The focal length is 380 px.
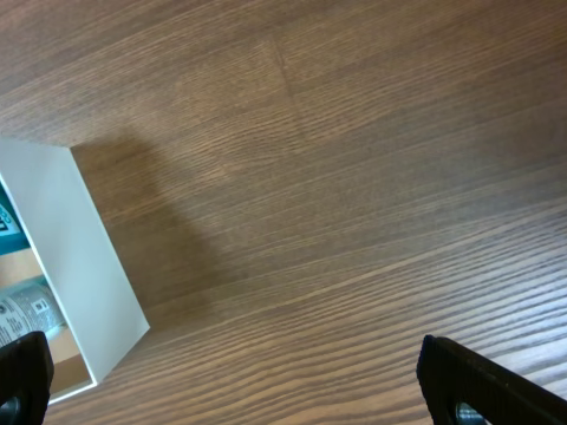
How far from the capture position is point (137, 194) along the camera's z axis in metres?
0.34

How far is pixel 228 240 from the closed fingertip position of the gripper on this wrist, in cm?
24.9

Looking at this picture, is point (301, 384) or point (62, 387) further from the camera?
point (301, 384)

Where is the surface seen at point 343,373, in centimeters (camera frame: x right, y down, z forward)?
(5.2, 14.4, 34.9)

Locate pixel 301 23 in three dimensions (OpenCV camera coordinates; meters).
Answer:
(0.015, -0.160, 0.326)

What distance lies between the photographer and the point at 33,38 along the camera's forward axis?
0.33 m

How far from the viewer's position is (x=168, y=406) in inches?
13.89

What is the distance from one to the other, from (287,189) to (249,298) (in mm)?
103

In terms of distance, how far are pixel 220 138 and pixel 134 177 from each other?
0.284 feet

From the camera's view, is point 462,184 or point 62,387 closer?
point 62,387

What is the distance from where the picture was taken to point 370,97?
33.0 centimetres

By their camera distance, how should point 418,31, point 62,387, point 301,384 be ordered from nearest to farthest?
point 62,387 < point 418,31 < point 301,384

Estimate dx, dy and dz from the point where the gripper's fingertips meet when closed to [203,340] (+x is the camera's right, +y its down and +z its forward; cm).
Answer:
(-6.4, 8.4, 25.3)

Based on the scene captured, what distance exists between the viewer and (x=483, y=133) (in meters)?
0.33

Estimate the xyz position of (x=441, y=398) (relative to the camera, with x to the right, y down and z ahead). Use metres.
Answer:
(0.036, 0.042, 0.091)

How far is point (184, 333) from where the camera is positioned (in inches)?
13.66

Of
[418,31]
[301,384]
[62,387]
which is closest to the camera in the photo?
[62,387]

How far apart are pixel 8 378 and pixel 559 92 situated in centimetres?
39.9

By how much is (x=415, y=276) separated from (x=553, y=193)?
12.9 centimetres

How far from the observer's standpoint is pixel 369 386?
1.147ft

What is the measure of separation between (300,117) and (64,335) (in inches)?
11.82

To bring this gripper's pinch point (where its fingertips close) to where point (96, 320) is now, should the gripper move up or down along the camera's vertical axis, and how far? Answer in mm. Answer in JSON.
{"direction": "down", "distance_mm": 46}

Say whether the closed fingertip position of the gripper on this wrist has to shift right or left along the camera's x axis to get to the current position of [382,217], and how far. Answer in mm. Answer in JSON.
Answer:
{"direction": "right", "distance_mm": 93}

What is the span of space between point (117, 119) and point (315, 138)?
178mm

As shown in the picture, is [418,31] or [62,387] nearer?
[62,387]

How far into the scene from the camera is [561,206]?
1.102 feet

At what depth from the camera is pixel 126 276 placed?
34.3 centimetres
